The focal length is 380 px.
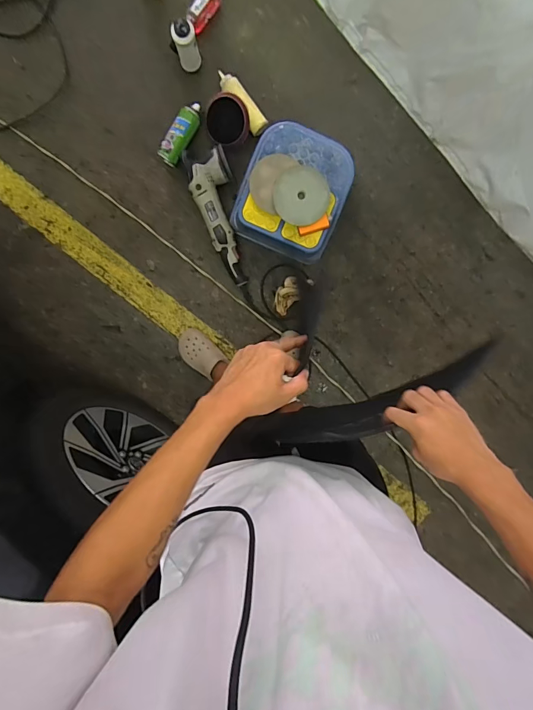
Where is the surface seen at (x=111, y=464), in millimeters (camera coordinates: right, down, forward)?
(-398, 282, 986)

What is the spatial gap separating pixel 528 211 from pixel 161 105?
102.4 centimetres

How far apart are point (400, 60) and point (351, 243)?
51.9 cm

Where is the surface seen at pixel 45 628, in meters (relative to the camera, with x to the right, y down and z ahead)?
(-0.159, 0.198, 0.277)

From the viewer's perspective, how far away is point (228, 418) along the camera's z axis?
441 millimetres

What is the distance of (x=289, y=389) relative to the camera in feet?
1.56

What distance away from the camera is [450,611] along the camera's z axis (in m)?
0.31

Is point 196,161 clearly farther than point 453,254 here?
No

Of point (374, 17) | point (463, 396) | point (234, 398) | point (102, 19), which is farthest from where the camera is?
point (463, 396)

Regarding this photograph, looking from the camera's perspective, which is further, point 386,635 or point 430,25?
point 430,25

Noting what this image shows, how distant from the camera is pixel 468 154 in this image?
874 mm

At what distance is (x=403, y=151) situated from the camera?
118.5 centimetres

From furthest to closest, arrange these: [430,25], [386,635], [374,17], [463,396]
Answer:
[463,396] > [374,17] > [430,25] > [386,635]

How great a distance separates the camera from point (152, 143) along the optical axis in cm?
117.1

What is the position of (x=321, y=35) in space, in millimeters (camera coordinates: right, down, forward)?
(162, -934, 1120)

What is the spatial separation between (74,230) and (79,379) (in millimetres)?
493

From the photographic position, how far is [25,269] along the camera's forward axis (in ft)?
3.97

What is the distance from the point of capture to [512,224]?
0.91 m

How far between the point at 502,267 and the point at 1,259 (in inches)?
64.10

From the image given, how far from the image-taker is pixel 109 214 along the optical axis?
3.990 ft

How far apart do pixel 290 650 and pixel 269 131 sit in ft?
3.83

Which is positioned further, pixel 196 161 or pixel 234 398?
pixel 196 161

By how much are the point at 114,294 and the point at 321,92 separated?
90.2cm
